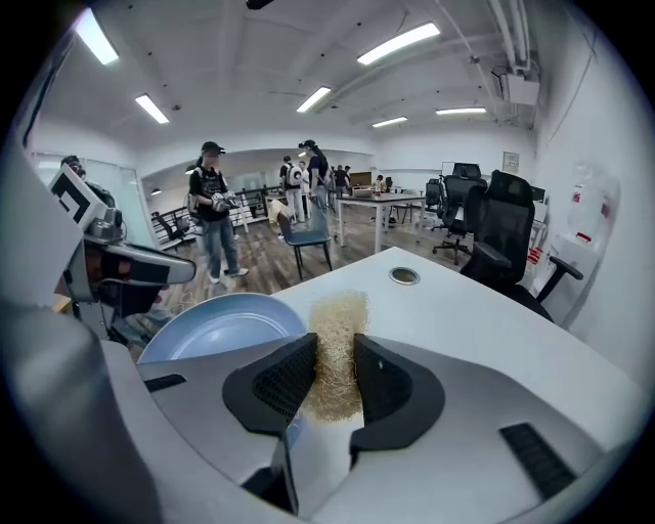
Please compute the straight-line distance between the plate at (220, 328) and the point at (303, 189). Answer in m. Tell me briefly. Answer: Best guess: 4.1 metres.
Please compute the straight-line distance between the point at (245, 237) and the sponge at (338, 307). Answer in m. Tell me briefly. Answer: Best guess: 3.7 metres.
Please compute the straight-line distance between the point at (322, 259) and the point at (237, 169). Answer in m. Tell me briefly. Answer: Best guess: 4.2 metres.
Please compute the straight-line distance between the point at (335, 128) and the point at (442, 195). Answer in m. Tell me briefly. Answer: Best guess: 4.1 metres.
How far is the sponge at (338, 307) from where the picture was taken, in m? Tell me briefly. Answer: Somewhere near 0.1 metres.
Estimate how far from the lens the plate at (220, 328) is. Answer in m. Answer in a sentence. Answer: The camera is 0.2 metres from the plate at (220, 328).
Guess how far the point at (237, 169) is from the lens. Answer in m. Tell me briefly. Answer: 3.8 metres from the camera.
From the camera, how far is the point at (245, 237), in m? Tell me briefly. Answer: Approximately 3.2 metres.
